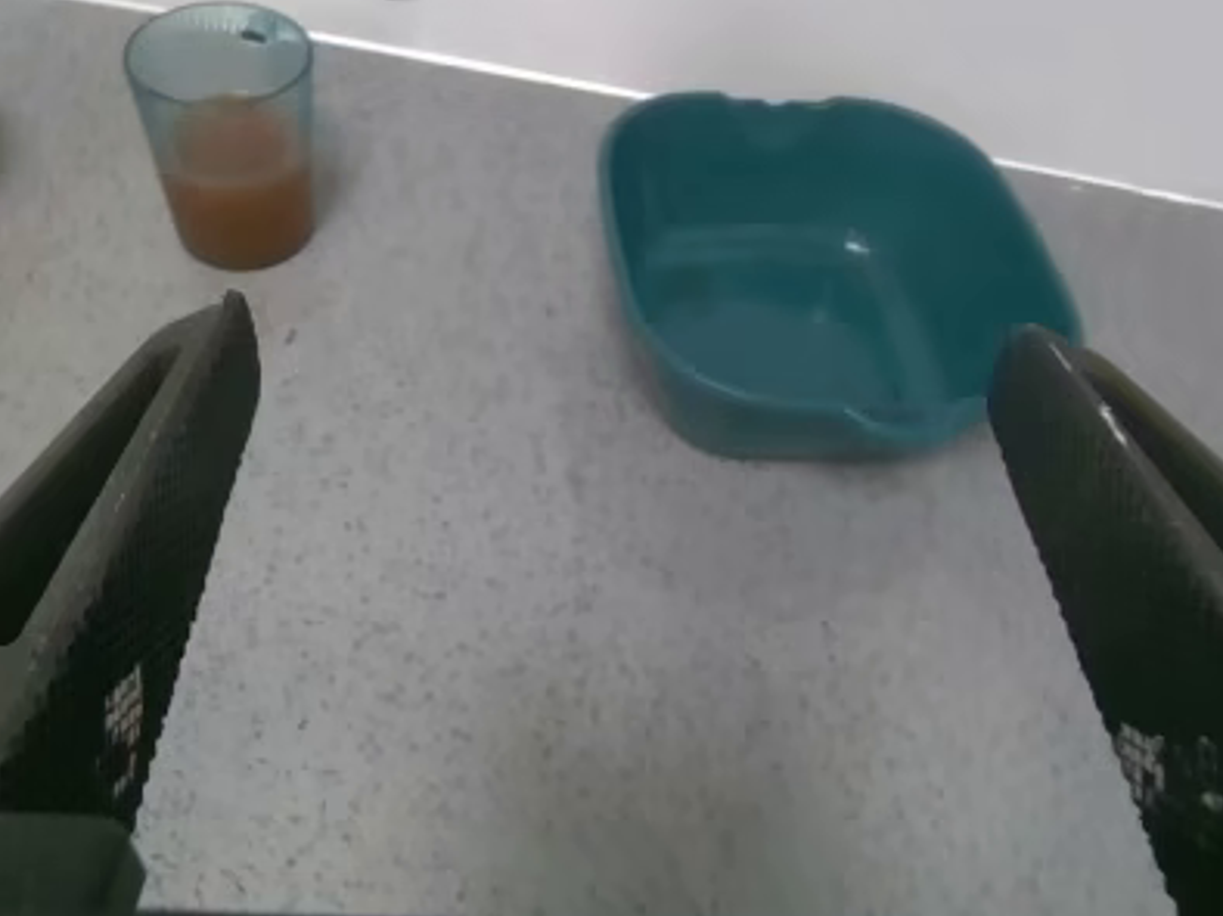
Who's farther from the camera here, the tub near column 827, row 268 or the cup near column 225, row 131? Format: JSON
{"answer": "tub"}
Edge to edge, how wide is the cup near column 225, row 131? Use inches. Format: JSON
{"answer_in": 3}
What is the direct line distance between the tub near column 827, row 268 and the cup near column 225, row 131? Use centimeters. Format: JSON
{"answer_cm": 32}
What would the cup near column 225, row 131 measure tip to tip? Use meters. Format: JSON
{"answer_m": 0.13}
